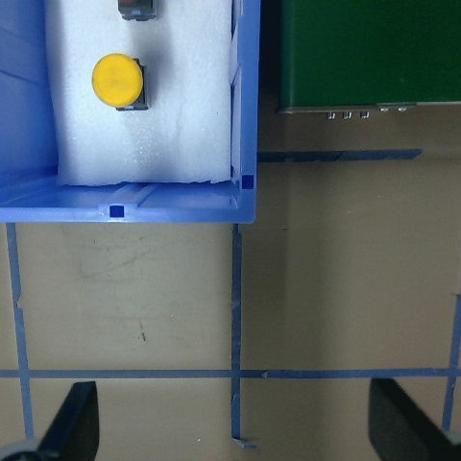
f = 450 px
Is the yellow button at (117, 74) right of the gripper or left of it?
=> Left
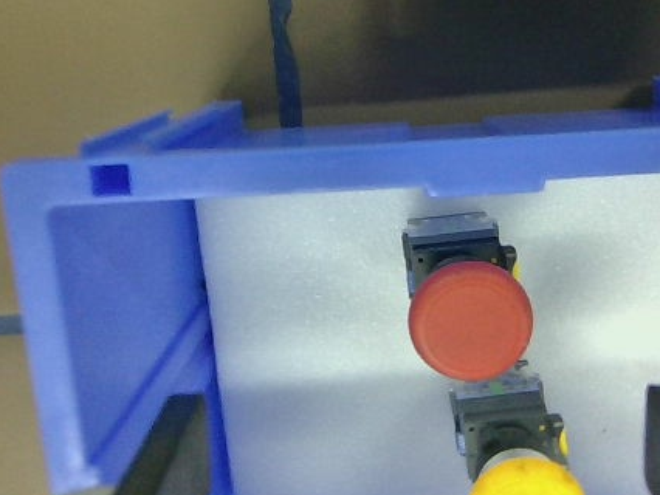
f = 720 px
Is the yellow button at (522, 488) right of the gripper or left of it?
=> Right
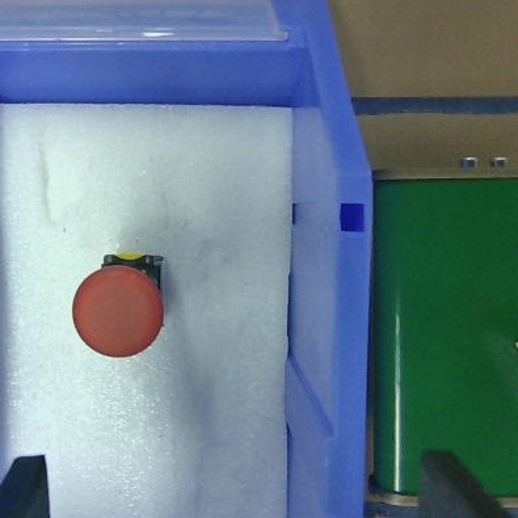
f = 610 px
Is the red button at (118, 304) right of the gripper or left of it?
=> Left
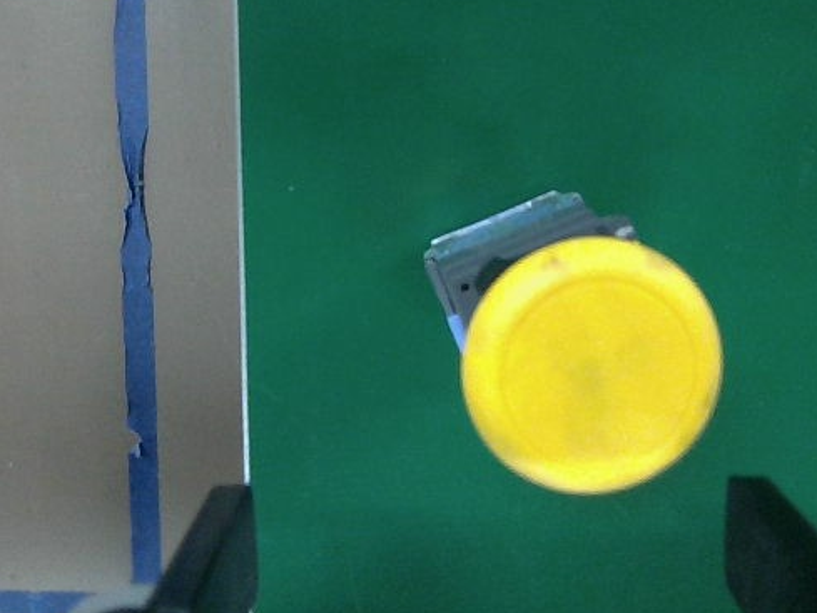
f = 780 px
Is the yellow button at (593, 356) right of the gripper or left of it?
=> Right
